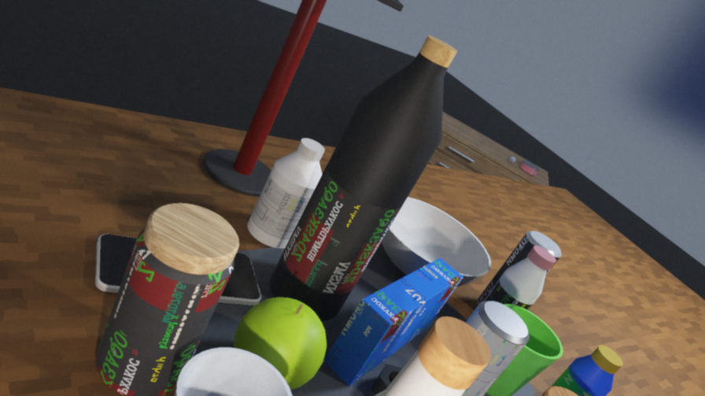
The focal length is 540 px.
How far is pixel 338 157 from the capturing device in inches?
20.60

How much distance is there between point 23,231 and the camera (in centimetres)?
50.9

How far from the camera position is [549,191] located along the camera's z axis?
4.876 ft

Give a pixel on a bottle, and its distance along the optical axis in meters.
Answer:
(591, 373), 0.600 meters

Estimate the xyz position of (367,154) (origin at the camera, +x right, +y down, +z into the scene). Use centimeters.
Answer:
(1.3, -4.0, 50.0)

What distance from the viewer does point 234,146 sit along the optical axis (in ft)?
2.798

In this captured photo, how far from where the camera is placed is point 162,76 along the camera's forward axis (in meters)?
2.595

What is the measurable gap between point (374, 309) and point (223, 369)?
0.155 meters

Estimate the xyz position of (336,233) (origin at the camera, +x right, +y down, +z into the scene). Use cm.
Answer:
(-1.6, 3.5, 53.5)

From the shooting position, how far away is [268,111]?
2.391ft

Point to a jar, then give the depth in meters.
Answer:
(166, 298), 0.366 meters

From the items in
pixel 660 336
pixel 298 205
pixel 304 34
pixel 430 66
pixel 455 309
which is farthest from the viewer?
pixel 660 336

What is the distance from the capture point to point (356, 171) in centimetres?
50.9

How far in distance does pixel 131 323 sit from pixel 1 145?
1.146ft

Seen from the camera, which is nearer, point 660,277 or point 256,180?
point 256,180

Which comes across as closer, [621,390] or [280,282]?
[280,282]

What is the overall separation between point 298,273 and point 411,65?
0.238m

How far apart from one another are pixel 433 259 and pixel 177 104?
190.5cm

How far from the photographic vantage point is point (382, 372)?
1.757 feet
